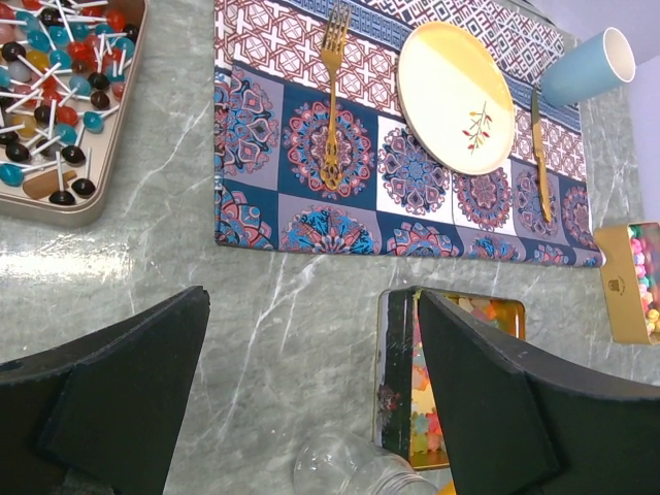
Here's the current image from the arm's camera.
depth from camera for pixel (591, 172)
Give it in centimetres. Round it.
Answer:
68 cm
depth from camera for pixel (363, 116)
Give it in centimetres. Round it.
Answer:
46 cm
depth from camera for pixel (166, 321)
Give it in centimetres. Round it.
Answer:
11 cm
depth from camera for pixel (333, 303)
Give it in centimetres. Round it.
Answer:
41 cm
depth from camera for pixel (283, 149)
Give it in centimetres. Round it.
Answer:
40 cm
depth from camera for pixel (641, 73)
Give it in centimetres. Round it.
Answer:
81 cm
